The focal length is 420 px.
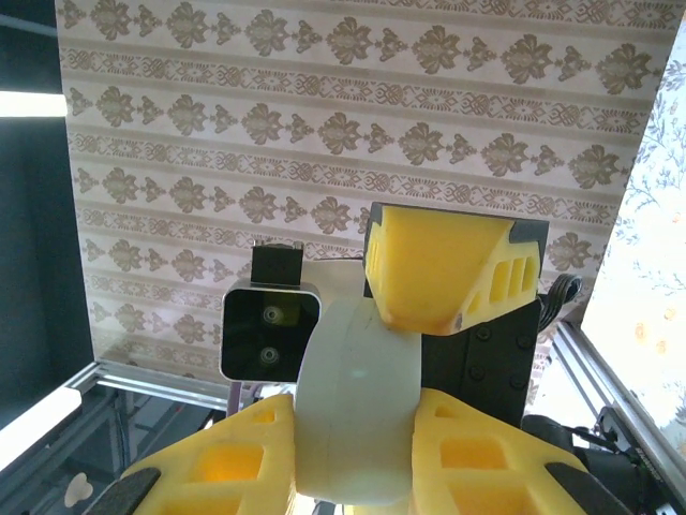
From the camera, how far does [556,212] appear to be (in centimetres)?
68.2

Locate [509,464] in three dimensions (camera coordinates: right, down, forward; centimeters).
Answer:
(2.8, 3.5, 7.0)

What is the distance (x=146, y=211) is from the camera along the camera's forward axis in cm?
80.1

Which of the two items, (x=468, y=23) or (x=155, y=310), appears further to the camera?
(x=155, y=310)

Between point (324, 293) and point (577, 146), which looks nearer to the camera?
point (324, 293)

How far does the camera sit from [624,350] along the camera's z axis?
0.52m

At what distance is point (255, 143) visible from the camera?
0.73m

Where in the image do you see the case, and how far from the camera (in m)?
[359,408], 0.084 m

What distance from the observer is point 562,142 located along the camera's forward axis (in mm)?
648

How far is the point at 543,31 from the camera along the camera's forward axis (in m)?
0.61

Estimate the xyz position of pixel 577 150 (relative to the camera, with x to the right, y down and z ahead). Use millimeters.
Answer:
(361, -166, 648)

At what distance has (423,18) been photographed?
0.63 meters

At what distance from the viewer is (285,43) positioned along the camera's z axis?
0.67m

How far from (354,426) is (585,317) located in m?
0.67

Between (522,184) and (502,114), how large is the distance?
116 millimetres

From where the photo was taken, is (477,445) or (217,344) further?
(217,344)

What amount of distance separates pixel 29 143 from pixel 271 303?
3.12 m

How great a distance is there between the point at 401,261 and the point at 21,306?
3.44 meters
